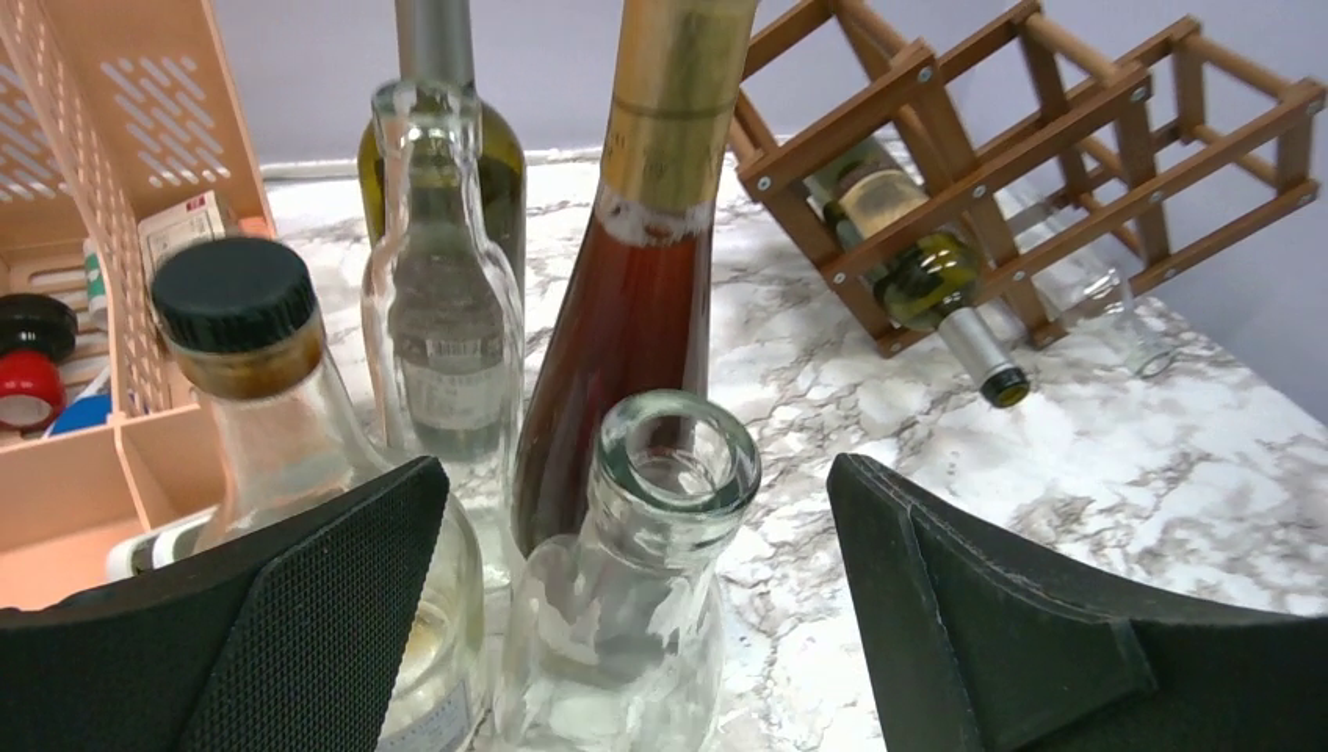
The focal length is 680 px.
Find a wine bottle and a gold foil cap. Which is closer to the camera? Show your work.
Wine bottle: at (628, 343), depth ≈ 19.0 cm
Gold foil cap: at (685, 38), depth ≈ 13.8 cm
Depths: 13.8 < 19.0
Answer: gold foil cap
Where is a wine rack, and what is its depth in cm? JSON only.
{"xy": [965, 171], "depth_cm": 44.3}
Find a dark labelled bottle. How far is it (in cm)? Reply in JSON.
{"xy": [865, 188], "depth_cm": 52.1}
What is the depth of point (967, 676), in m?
0.086
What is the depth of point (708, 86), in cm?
14.6
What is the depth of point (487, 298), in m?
0.233
